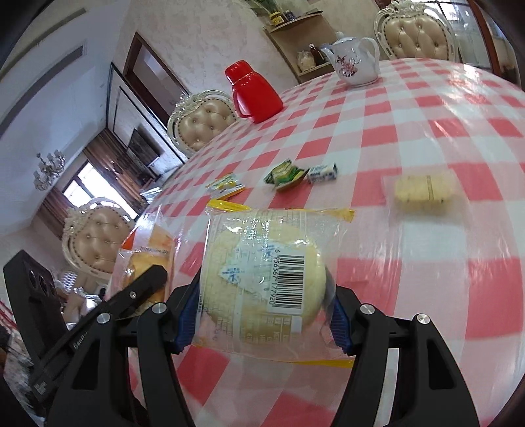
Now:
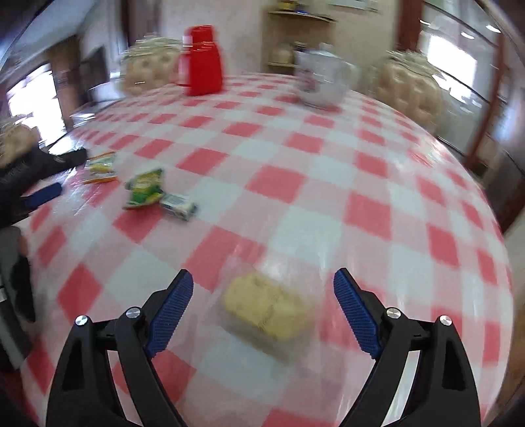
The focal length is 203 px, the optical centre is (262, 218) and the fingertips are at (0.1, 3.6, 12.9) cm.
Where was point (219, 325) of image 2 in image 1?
[401, 221]
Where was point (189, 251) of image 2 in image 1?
[350, 192]
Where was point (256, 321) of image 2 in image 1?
[425, 194]
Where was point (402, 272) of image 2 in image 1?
[489, 150]
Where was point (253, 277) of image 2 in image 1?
[405, 177]
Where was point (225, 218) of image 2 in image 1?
[361, 165]
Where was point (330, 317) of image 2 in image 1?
[468, 185]
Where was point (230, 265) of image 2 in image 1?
[384, 185]
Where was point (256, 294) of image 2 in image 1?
[414, 183]
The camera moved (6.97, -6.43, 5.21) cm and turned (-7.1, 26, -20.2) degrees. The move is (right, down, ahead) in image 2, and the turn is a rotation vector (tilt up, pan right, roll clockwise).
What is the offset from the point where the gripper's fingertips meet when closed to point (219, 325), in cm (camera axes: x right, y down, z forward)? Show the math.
Match in image 1: (401, 221)
Lens distortion: large, but it mostly cancels out here
With the camera's turn undone = (401, 221) rotated by (7.1, -26, 20.2) degrees = (290, 223)
Disparity in y = 223 − 325 = -102 px
Pixels from centre = 223 − 218 = 5 px
Depth = (focal length × move down − pixels from centre × move ahead) ÷ disparity = (203 × (-6.43) − 5 × 5.21) ÷ (-102) = (-1305.29 − 26.05) ÷ (-102) = -1331.34 ÷ (-102) = 13.1 cm
Right of the camera ≈ -3.2 cm
Down from the camera ≈ 7.8 cm
From the fingertips = (right, down, depth) − fingertips = (-3.2, 7.8, 13.1) − (0.1, 3.6, 12.9) = (-3.3, 4.2, 0.2) cm
Would the fingertips close on that exact spot? no
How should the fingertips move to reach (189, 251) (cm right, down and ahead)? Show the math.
Match in image 1: (350, 192)
Lens distortion: too large to triangulate
Estimated depth ≈ 16.5 cm
Right of the camera ≈ -6.3 cm
Down from the camera ≈ 2.8 cm
From the fingertips = (right, down, depth) − fingertips = (-6.3, 2.8, 16.5) − (0.1, 3.6, 12.9) = (-6.4, -0.8, 3.6) cm
Would the fingertips close on that exact spot? no
